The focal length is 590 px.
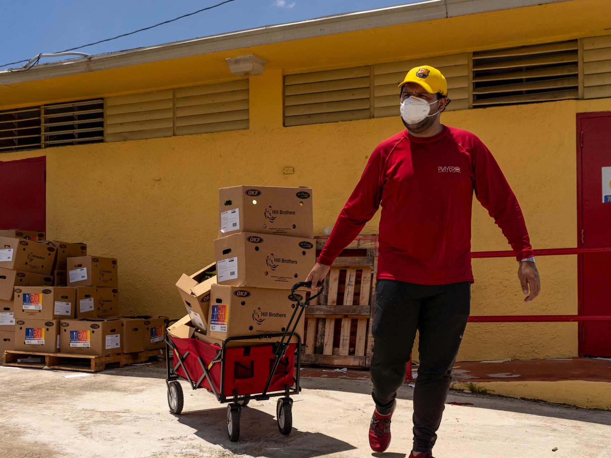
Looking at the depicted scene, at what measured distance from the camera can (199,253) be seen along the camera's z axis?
7934mm

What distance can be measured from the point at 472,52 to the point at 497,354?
3.48 meters

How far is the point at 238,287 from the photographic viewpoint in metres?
3.86

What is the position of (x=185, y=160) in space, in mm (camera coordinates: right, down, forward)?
(-1672, -956, 8191)

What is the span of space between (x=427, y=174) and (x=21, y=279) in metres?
5.61

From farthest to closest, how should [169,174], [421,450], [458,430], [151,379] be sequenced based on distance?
[169,174] → [151,379] → [458,430] → [421,450]

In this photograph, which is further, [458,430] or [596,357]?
[596,357]

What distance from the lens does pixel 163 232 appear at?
817 cm

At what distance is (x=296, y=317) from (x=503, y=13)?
395 cm

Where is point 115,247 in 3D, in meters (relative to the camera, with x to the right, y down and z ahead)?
(-2.78, 0.27, 8.47)

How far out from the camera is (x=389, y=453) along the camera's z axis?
3.40 meters

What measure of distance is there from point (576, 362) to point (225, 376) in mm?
3951

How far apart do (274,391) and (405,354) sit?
1.24 metres

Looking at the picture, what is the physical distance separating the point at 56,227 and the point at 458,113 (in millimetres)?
5971

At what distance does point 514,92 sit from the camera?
7.01m

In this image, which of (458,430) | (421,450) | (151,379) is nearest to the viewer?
(421,450)

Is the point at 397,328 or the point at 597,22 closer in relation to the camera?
the point at 397,328

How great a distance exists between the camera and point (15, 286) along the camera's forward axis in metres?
6.74

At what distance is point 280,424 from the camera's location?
3.84 metres

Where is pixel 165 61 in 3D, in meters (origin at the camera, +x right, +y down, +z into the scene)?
(-1.73, -2.07, 7.29)

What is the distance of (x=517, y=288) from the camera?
681 cm

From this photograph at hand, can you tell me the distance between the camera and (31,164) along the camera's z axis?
910cm

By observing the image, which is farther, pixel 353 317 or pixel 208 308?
pixel 353 317
